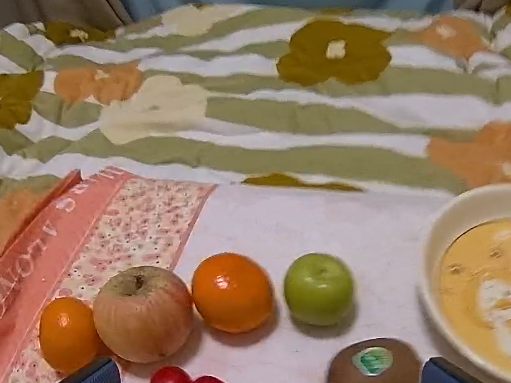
- the spot where the kiwi at column 374, row 376 is: what camera-relative move (left/right, up/down, forward/back) gets the apple at column 317, row 279 there?
(A) left by 3.0 cm, down by 5.7 cm, back by 4.8 cm (B) right by 3.0 cm, up by 5.7 cm, back by 4.8 cm (C) left by 3.0 cm, up by 5.7 cm, back by 4.8 cm (D) right by 3.0 cm, down by 5.7 cm, back by 4.8 cm
- (D) right by 3.0 cm, down by 5.7 cm, back by 4.8 cm
- Would the apple turn out narrow enough for fingers spreading to 3 cm?
(A) Yes (B) No
- (B) No
